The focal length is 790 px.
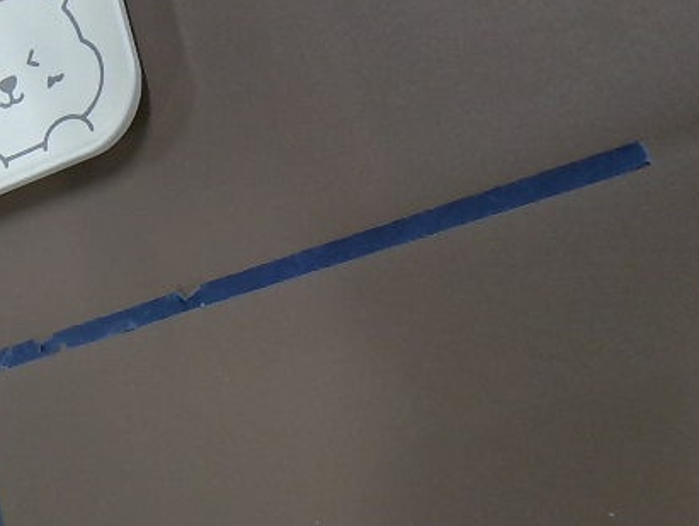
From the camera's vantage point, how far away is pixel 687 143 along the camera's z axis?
29.5 cm

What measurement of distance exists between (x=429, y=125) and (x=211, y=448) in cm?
16.6

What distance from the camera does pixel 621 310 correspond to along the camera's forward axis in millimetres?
299

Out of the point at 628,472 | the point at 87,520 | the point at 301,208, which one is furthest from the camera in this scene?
the point at 87,520

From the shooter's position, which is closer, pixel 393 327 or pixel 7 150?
pixel 393 327

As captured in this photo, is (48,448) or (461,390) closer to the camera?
(461,390)

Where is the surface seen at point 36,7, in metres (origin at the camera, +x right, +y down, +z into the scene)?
(-0.149, -0.122, 0.370)

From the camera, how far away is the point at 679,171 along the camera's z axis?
29.6 centimetres

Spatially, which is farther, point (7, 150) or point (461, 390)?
point (7, 150)

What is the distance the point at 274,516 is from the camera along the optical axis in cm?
33.1

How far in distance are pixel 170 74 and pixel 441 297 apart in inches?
6.16

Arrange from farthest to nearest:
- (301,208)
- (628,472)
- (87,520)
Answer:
(87,520)
(301,208)
(628,472)

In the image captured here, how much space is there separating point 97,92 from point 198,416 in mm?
155

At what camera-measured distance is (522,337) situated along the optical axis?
1.009ft

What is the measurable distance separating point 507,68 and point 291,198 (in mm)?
100

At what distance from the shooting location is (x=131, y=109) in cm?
34.7

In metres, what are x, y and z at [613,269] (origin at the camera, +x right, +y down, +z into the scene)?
(0.097, 0.003, 0.300)

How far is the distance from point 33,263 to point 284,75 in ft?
0.493

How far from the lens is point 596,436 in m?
0.299

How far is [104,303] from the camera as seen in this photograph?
0.356 meters

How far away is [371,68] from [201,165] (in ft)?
0.278

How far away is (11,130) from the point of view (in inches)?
14.59

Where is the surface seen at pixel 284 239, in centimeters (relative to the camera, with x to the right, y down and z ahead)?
(-2.8, -1.0, 33.4)
